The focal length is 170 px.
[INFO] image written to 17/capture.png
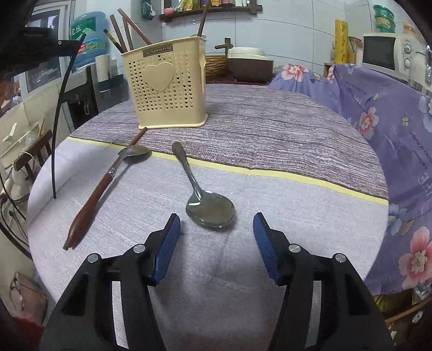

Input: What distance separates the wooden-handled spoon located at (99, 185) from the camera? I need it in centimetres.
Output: About 15.2 cm.
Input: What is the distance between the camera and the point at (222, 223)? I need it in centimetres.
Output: About 11.6 cm.
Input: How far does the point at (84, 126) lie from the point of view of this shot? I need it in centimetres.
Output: About 37.7 cm.
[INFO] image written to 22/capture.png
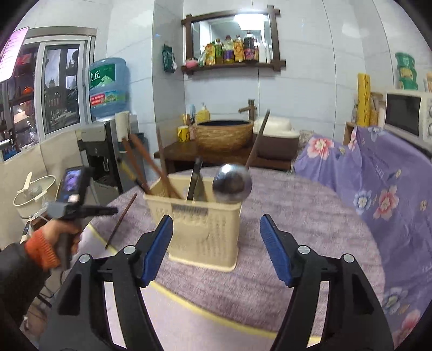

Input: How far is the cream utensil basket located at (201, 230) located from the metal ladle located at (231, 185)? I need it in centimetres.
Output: About 8.8 cm.
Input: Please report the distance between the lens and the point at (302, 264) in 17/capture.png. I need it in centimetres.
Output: About 6.2 cm.
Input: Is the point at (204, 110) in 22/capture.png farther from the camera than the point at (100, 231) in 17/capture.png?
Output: Yep.
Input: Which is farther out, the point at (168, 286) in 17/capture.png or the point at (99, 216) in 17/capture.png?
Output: The point at (99, 216) in 17/capture.png.
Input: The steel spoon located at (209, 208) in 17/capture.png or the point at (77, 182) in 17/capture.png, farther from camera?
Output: The point at (77, 182) in 17/capture.png.
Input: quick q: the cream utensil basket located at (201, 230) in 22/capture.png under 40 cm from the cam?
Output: Yep.
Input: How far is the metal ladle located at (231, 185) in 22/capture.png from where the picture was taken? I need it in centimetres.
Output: About 18.8 cm.
